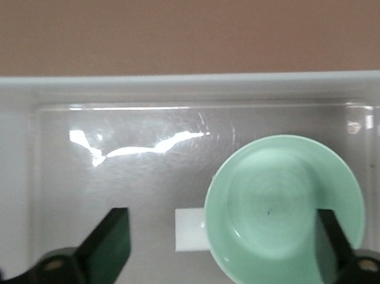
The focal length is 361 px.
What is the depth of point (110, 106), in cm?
30.8
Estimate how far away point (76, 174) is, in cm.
30.5
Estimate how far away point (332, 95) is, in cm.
30.0
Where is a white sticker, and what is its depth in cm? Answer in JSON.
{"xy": [189, 230], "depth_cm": 30.7}
